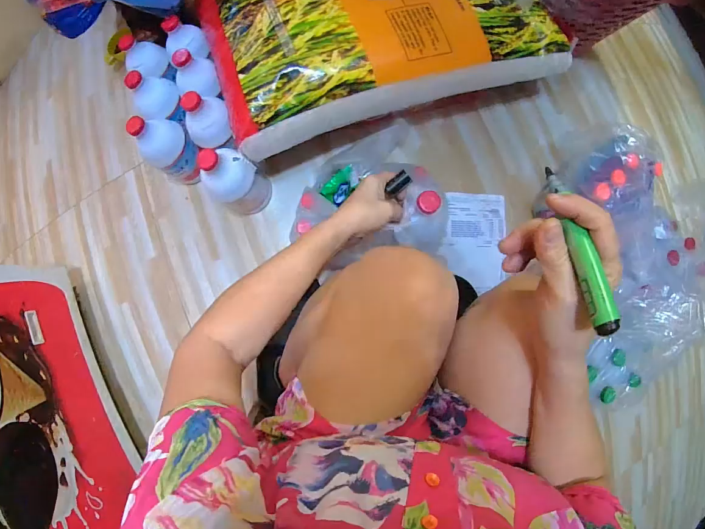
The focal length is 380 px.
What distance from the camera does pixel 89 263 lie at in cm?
72.0

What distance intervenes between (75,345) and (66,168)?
0.471 metres

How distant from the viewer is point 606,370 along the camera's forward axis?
51.7 cm

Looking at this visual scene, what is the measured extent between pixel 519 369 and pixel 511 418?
58 mm

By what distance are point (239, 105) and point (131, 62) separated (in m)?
0.291

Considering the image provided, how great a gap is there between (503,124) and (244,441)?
76.7 centimetres

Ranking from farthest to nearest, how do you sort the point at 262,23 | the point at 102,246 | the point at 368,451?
the point at 102,246 > the point at 262,23 > the point at 368,451

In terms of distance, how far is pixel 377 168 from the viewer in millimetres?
646

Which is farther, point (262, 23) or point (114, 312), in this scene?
point (114, 312)

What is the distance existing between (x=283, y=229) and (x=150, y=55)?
0.434 meters

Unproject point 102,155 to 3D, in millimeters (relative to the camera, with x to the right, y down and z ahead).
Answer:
(-603, -266, 727)

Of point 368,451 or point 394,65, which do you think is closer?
point 368,451

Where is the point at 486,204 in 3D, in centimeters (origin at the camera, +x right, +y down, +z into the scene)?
(27.2, -12.3, 72.1)

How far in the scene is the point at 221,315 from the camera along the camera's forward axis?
35.7 centimetres

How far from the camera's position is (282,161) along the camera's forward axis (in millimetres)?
699

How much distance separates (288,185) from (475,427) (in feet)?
1.796

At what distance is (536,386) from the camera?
0.948 feet

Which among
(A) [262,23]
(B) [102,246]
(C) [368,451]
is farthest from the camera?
(B) [102,246]

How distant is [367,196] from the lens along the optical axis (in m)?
0.457

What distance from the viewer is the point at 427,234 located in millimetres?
527

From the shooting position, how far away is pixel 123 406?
0.707m

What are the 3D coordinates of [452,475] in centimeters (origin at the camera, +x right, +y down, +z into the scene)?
(8.2, 17.4, 26.5)
